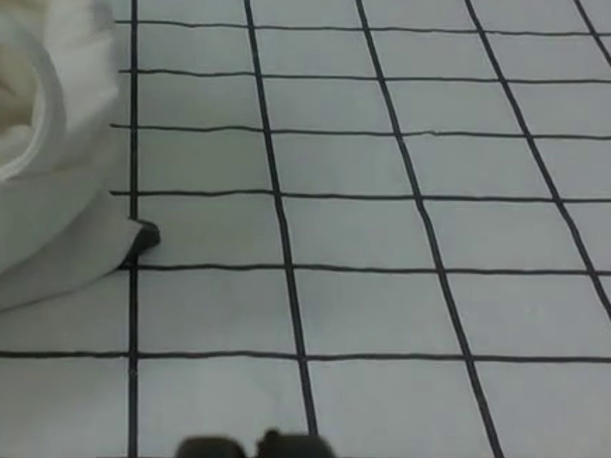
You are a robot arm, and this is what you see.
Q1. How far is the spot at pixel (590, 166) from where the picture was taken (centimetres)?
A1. 46.0

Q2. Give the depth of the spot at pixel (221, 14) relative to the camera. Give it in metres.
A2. 0.512

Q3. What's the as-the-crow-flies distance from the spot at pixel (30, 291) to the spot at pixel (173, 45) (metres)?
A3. 0.160

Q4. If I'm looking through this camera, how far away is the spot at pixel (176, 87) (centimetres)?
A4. 46.4

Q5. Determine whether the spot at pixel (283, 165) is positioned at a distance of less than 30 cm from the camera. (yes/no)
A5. no

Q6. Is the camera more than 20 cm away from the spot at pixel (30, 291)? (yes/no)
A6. yes

